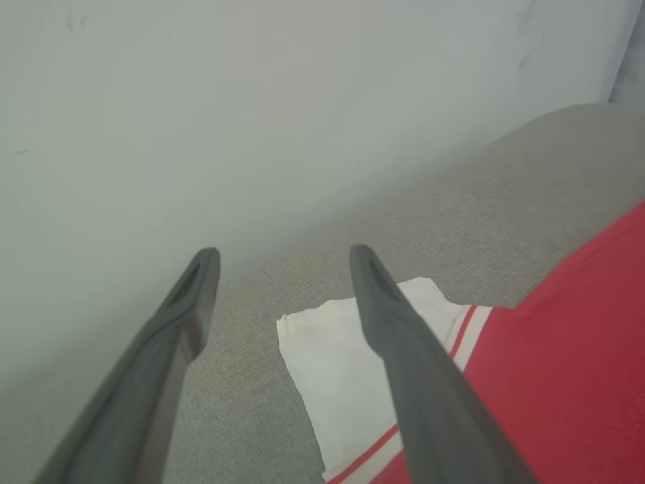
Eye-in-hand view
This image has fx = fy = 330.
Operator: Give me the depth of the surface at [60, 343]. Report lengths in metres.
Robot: Close to 0.426 metres.
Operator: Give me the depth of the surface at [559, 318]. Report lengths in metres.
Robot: Close to 0.248 metres.
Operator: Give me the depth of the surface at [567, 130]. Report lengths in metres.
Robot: Close to 0.477 metres.
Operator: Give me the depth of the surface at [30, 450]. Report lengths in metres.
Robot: Close to 0.237 metres.
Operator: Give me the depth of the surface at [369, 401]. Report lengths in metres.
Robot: Close to 0.226 metres.
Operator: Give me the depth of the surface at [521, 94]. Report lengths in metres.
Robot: Close to 0.700 metres.
